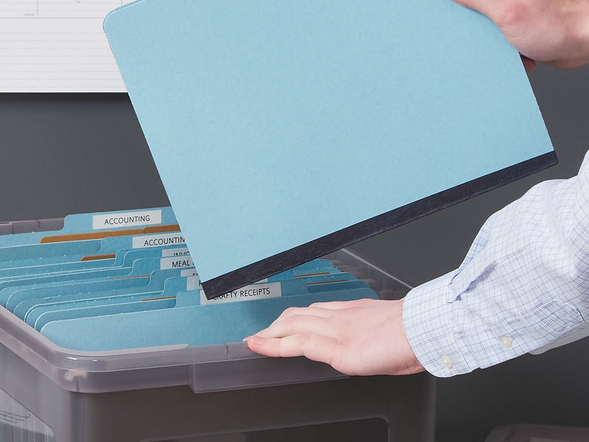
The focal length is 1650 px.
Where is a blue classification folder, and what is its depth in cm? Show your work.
Pixel: (323, 88)
Edge pixels: (157, 160), (486, 20)
Span in the image = sqrt((486 - 157)^2 + (160 - 20)^2) = 358 px
Actual span ≈ 29.3 cm
Depth = focal length * actual span / span in the image = 1650 * 29.3 / 358 = 135.0 cm
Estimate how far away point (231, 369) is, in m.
1.319
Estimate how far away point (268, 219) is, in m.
1.338
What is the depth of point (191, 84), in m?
1.335
